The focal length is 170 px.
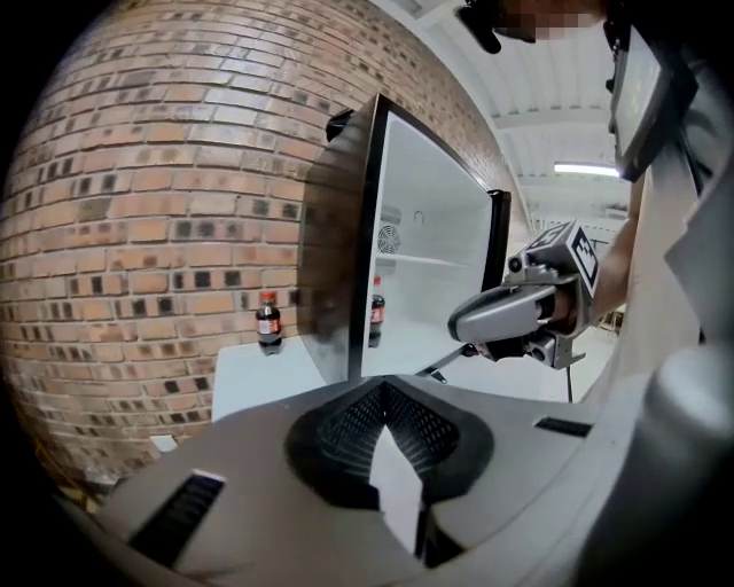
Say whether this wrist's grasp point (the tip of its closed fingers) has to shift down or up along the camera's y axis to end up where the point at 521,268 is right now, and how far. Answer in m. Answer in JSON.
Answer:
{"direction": "up", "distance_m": 0.077}

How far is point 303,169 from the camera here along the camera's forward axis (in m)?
0.394

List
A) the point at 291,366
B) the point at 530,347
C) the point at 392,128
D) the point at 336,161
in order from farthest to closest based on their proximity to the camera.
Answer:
the point at 291,366 > the point at 336,161 > the point at 392,128 > the point at 530,347

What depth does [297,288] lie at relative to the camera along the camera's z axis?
45.6cm

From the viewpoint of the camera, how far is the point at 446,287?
0.517 m

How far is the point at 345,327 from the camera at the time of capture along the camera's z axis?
216 mm

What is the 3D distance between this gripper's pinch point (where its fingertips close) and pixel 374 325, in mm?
247

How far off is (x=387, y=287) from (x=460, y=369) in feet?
0.983

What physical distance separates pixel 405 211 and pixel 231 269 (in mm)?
498

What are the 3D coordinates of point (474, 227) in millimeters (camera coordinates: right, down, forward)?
(266, -173, 440)

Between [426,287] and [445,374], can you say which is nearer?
[445,374]

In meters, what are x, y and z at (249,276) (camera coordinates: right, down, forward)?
(-0.332, -0.030, 0.380)

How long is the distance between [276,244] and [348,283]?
12.76 inches

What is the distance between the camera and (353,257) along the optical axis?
19.6 cm

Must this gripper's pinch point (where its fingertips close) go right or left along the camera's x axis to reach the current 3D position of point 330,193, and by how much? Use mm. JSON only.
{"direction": "left", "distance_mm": 88}

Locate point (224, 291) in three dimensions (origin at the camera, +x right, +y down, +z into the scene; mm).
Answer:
(-386, 8, 345)

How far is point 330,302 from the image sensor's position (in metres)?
0.258

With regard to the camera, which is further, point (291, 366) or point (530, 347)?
point (291, 366)

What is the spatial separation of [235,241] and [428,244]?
1.832ft

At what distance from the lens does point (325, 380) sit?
1.038 ft

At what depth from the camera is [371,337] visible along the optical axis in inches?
14.30

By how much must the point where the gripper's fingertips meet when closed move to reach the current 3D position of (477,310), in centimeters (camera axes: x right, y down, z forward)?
(8.1, -3.4, 3.5)

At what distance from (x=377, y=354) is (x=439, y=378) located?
0.149 metres

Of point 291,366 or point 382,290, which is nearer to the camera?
point 291,366

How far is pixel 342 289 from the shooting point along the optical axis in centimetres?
22.3

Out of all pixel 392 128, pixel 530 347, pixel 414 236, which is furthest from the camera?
pixel 414 236

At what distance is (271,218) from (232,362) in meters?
0.367
